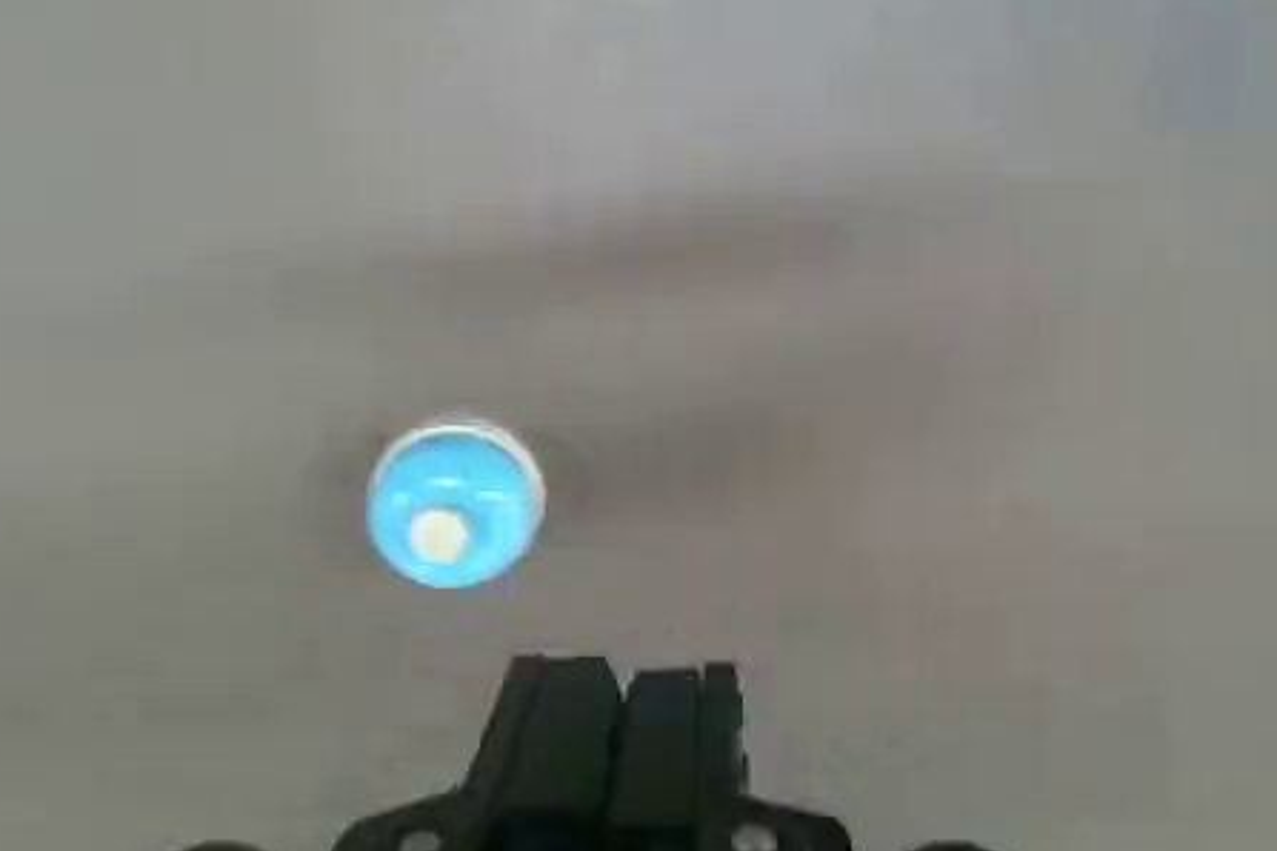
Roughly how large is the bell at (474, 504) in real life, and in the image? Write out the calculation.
Actual size ≈ 6.4 cm
Opposite edges: (367, 504), (544, 504)
Size in the image = 544 - 367 = 177 px
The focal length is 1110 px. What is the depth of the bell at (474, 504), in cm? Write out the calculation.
Distance from the camera = focal length * actual size / size in the image = 1110 * 6.4 / 177 = 40.1 cm
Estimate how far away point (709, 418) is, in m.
0.42
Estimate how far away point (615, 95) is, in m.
0.39
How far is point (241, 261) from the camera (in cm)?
40.1
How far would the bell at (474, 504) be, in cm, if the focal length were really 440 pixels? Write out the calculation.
Distance from the camera = focal length * actual size / size in the image = 440 * 6.4 / 177 = 15.9 cm
